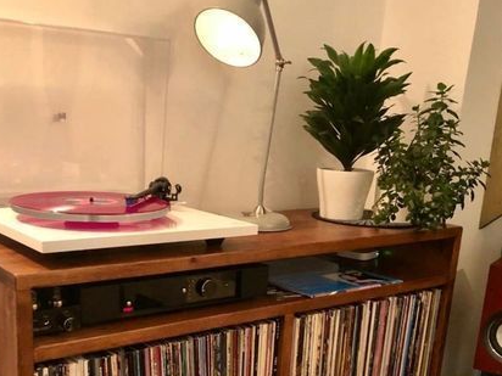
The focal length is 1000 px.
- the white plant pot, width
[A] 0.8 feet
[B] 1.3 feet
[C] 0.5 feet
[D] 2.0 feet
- C
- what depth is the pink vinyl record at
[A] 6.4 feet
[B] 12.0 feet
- A
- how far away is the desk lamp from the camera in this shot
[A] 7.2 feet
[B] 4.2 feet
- A
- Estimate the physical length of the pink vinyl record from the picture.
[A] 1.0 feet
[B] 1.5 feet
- A
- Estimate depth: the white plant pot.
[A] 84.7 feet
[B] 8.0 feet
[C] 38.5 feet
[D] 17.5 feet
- B
